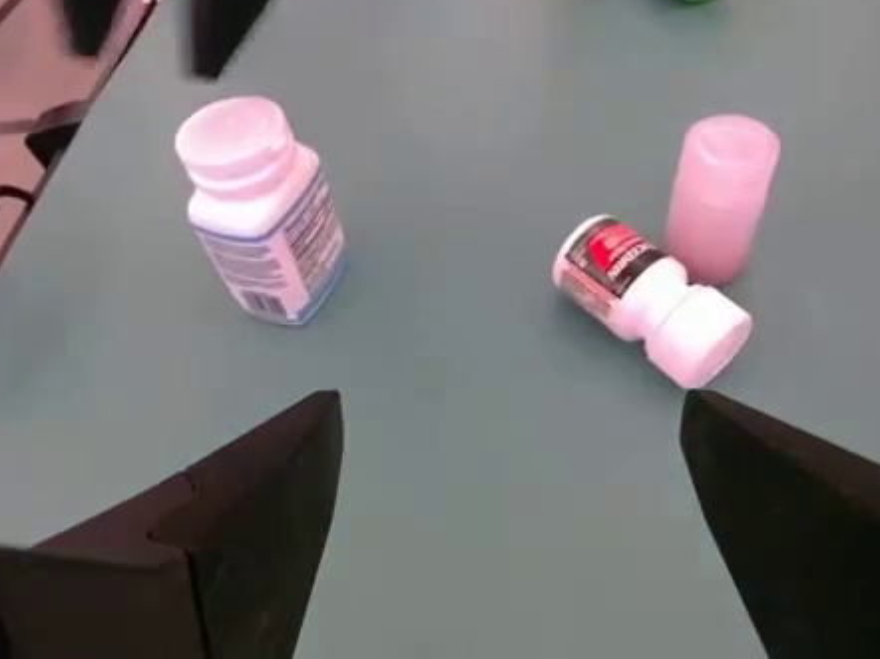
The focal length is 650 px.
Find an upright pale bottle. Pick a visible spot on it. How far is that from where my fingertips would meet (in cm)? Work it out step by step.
Where the fingertips would meet: at (511, 413), depth ≈ 10.9 cm
Upright pale bottle: at (725, 194), depth ≈ 22.4 cm
Ahead = object depth − fingertip depth = 22.4 − 10.9 = 11.5 cm
Right of the fingertips ≈ 8.6 cm
Down from the fingertips ≈ -5.7 cm
Distance = √(ahead² + right² + down²) = √(11.5² + 8.6² + (-5.7)²) = 15.4 cm
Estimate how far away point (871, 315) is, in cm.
24.4
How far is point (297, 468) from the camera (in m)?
0.082
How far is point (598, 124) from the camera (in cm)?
33.1
